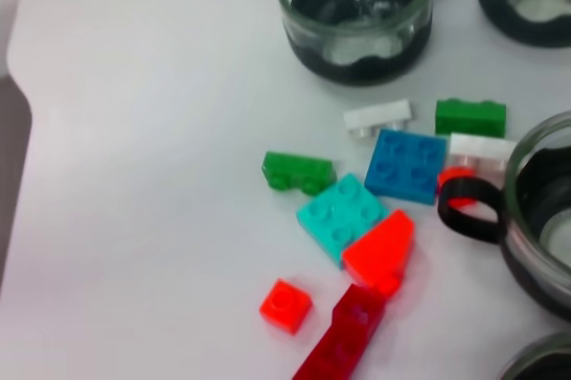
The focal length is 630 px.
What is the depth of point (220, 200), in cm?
29.3
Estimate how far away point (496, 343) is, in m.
0.240
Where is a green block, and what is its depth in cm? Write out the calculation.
Position in the image: (287, 171)
Edge pixels: (263, 169), (336, 180)
Size in pixels = √((336 − 263)² + (180 − 169)²) = 74 px
True size ≈ 3.4 cm
Distance from the camera = focal length × true size / size in pixels = 630 × 3.4 / 74 = 28.9 cm
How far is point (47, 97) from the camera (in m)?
0.348
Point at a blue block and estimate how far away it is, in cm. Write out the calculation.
Position in the image: (408, 161)
Edge pixels: (372, 159), (439, 172)
Size in pixels = √((439 − 372)² + (172 − 159)²) = 68 px
True size ≈ 3.0 cm
Distance from the camera = focal length × true size / size in pixels = 630 × 3.0 / 68 = 27.8 cm
